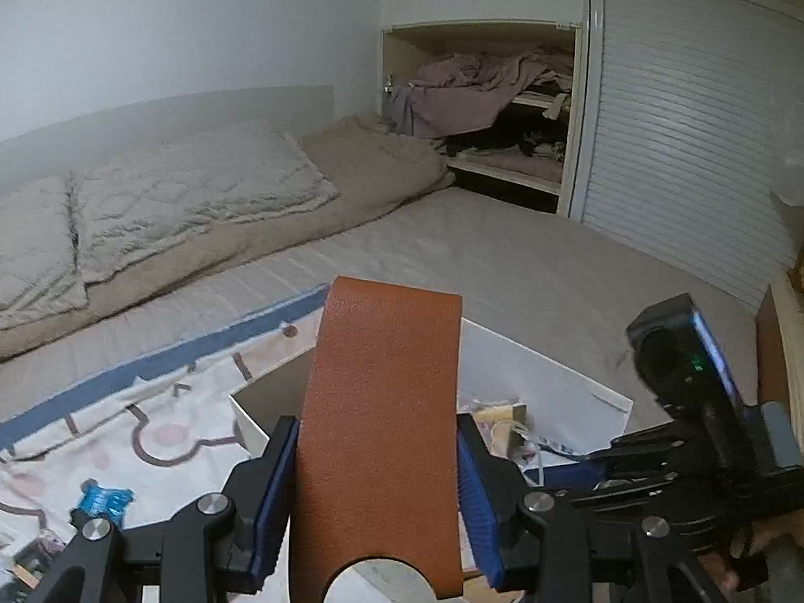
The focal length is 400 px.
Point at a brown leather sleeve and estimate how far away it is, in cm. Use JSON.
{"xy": [376, 438], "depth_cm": 10.6}
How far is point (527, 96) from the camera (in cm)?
103.4
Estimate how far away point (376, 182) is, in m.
1.142
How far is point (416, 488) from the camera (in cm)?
9.9
